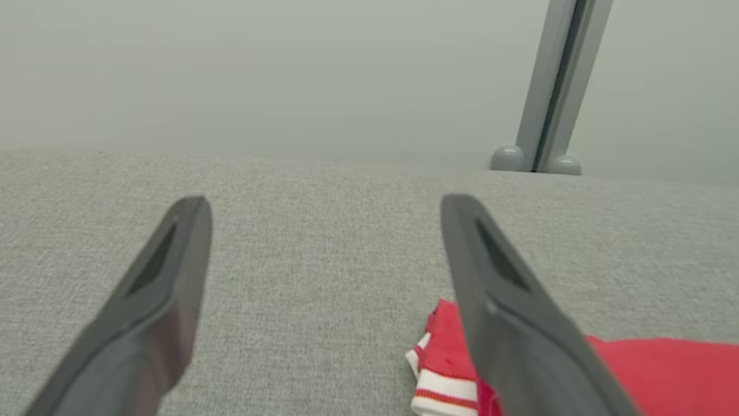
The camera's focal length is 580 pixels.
Along the viewing direction, how far away is pixel (1, 250)? Answer in a sentence.
Answer: Measured from the camera, pixel (1, 250) is 0.293 m away.
what depth is pixel (142, 1) at
Answer in a sentence.
Answer: Relative to the camera, pixel (142, 1) sits at a depth of 0.633 m.
At what distance from the camera does pixel (37, 122) appear? Answer in a sentence.
Answer: In camera coordinates, pixel (37, 122) has a depth of 0.713 m.
Find the distance between pixel (6, 314) and the camera. Answer in a sentence.
Answer: Pixel (6, 314) sits 0.253 m from the camera.
Estimate the camera's range to pixel (5, 27). Answer in a sentence.
Answer: Relative to the camera, pixel (5, 27) sits at a depth of 0.645 m.
Find the distance between pixel (142, 1) and pixel (5, 27). Answer in a sentence.
Answer: Measured point to point, pixel (142, 1) and pixel (5, 27) are 0.173 m apart.
Q: distance between pixel (76, 36) and pixel (37, 122)? Answer in a sentence.
Answer: Measured point to point, pixel (76, 36) and pixel (37, 122) are 0.137 m apart.
is the camera less than 1 m away from pixel (76, 36)
Answer: Yes.
